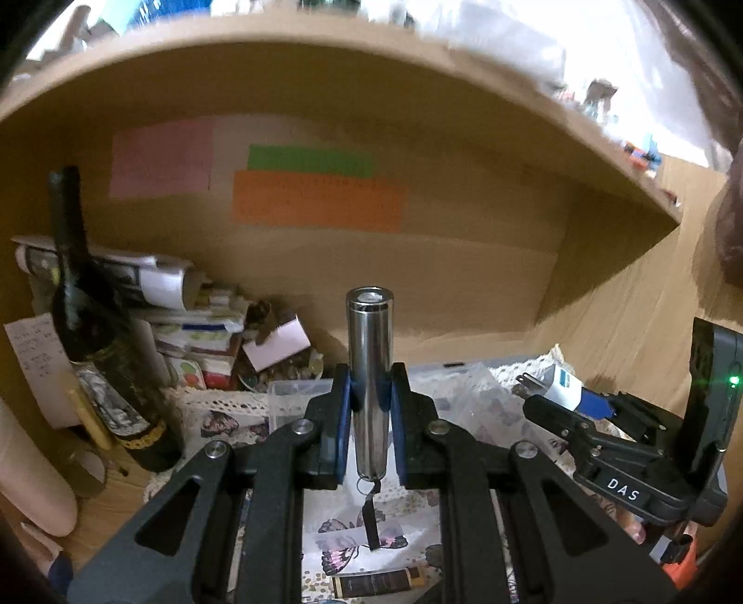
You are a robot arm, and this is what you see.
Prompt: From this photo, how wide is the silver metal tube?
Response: 1.5 centimetres

